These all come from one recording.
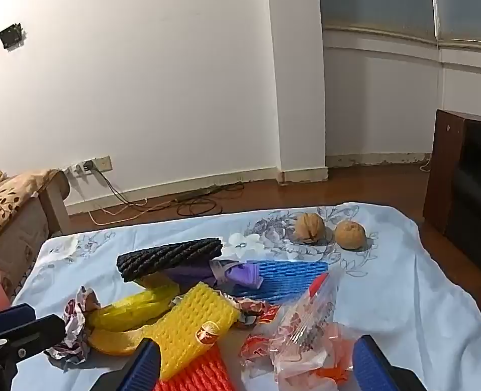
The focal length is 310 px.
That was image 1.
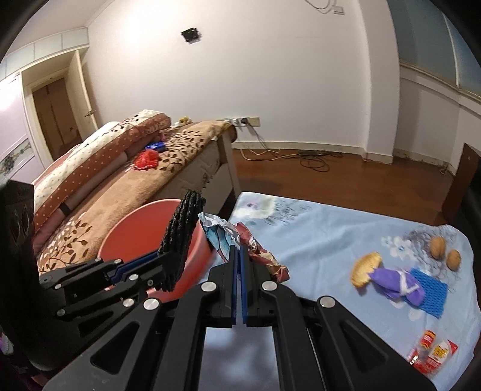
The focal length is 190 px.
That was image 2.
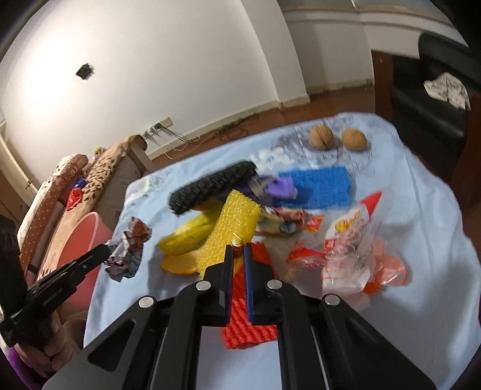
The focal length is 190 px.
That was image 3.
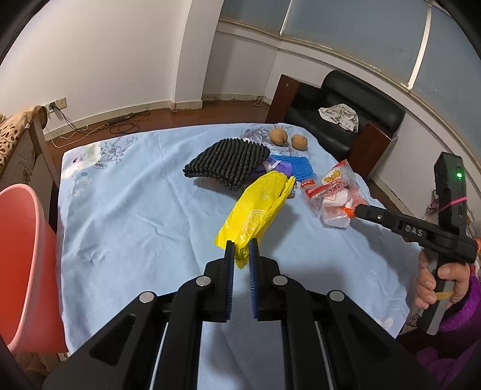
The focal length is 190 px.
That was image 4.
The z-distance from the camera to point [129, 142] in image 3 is 0.8 meters.
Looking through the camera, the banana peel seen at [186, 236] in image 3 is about 0.2 meters away.
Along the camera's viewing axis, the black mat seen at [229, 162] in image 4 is 0.2 meters out.
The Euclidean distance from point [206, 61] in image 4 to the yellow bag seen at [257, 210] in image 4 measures 1.7 meters.
